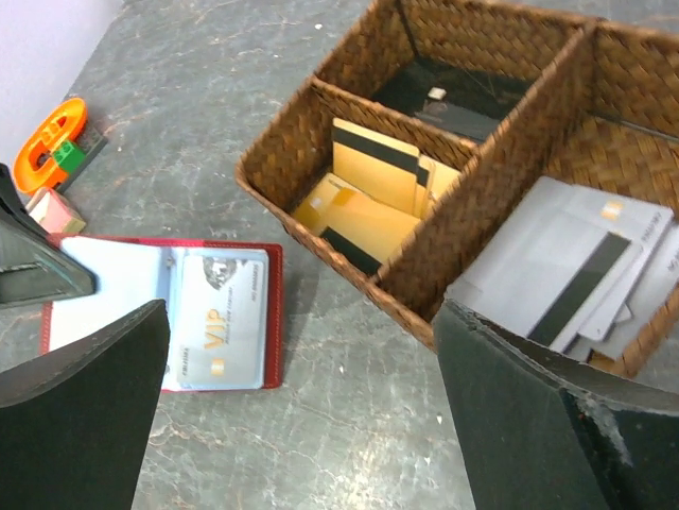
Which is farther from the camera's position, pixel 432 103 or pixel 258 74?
pixel 258 74

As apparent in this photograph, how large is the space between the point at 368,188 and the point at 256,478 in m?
0.221

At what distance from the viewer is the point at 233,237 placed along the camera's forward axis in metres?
0.410

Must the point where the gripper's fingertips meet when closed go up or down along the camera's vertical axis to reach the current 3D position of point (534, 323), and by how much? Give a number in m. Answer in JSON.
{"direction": "down", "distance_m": 0.021}

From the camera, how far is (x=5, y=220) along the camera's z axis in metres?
0.267

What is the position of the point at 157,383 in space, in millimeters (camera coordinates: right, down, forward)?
(-54, 38, 132)

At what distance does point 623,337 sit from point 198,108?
1.526 feet

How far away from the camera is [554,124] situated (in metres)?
0.289

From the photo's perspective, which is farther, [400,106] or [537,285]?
[400,106]

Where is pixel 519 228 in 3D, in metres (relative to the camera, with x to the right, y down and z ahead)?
(0.111, -0.016, 0.294)

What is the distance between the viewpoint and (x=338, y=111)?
1.124 ft

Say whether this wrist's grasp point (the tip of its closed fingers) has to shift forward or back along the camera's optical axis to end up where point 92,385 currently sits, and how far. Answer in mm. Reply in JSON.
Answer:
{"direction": "back", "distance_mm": 58}

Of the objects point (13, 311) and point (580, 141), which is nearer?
point (580, 141)

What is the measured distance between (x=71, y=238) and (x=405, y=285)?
210mm

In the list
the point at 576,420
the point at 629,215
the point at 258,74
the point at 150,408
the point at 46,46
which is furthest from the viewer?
the point at 46,46

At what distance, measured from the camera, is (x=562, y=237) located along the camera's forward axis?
0.280 meters

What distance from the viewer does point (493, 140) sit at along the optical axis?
0.814ft

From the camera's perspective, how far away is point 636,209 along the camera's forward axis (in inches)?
10.59

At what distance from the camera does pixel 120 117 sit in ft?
1.951

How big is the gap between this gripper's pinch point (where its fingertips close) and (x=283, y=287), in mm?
217

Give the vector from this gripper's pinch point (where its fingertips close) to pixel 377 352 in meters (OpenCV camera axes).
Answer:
(0.037, 0.048, 0.161)

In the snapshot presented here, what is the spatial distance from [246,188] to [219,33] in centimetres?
36.5

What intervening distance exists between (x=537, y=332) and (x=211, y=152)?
35.8 cm

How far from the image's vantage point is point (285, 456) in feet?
0.997

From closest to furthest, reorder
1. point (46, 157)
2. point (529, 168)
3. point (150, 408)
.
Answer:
point (150, 408), point (529, 168), point (46, 157)

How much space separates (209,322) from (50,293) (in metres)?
0.100

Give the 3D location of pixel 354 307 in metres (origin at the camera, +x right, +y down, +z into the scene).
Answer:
(0.010, 0.038, 0.330)
